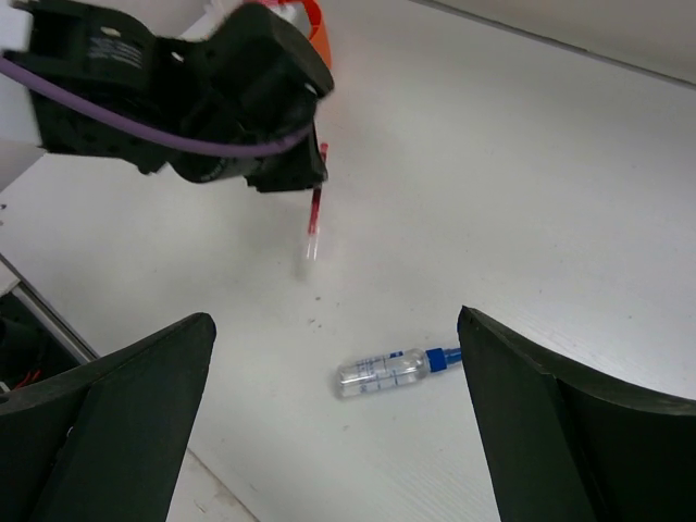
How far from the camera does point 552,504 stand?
0.081 metres

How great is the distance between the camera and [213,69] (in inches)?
10.00

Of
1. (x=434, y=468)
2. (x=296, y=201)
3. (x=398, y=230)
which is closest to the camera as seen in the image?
(x=434, y=468)

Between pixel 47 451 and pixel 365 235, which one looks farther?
pixel 365 235

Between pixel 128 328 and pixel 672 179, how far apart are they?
2.161 ft

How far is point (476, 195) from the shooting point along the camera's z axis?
1.695 feet

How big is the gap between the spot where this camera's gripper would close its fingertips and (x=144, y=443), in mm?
69

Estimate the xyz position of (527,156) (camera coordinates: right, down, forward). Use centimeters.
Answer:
(22.0, -13.4, 52.9)

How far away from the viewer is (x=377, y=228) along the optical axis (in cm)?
51.8

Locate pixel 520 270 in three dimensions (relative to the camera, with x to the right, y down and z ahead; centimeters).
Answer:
(18.6, 0.7, 46.7)

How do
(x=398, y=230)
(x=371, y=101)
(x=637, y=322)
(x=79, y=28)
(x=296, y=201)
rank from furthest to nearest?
(x=371, y=101) > (x=296, y=201) > (x=398, y=230) > (x=637, y=322) > (x=79, y=28)

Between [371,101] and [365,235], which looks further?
[371,101]

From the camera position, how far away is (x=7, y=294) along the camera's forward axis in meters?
0.563

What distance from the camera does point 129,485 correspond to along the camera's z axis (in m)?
0.093

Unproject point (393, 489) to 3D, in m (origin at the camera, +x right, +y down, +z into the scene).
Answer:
(0.040, 0.209, 0.395)

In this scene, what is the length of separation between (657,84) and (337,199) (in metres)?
0.436

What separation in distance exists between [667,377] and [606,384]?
41.2 centimetres

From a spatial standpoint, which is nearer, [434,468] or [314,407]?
[434,468]

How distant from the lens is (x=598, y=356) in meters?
0.416

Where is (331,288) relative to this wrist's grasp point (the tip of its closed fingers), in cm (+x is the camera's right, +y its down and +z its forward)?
(-1.7, 0.9, 34.5)

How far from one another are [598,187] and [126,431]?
54.0 centimetres

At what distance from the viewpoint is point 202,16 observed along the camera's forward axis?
30.31 inches

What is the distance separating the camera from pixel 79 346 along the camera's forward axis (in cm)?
51.8

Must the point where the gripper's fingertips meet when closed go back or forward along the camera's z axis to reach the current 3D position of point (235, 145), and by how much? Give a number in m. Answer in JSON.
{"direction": "forward", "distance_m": 0.134}

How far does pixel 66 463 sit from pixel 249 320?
1.402 feet

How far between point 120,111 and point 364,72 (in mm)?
473

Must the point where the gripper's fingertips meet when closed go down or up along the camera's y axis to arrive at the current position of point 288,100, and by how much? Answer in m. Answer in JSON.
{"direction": "up", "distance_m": 0.122}
